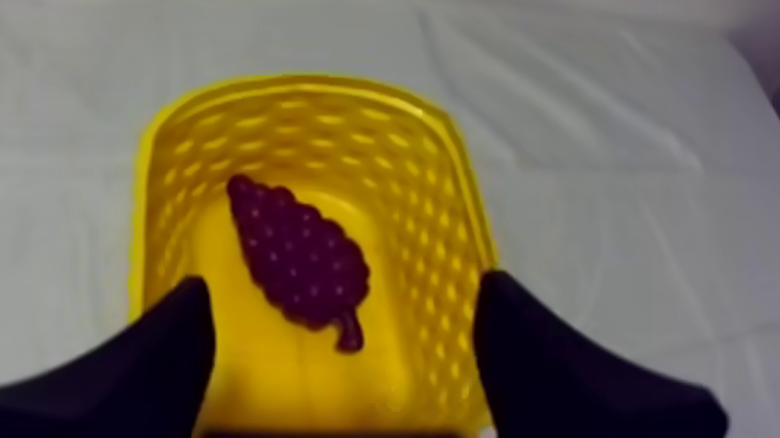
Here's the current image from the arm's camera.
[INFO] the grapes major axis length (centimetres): 11.7
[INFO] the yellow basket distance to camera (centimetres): 32.8
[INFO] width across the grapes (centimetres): 6.3
